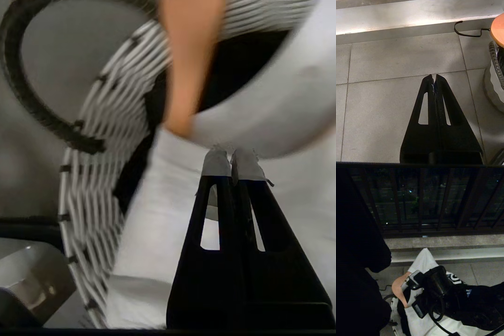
Could you estimate how much farther the spot at pixel (48, 175) is from the camera than the spot at pixel (185, 83)? -> My estimate is 17.4 inches.
Is the separation between the spot at pixel (271, 87) and the camera under 3.7 inches? -> Nope
How much is the distance from the spot at pixel (242, 118) to the spot at pixel (271, 87)? -> About 1.1 inches apart.
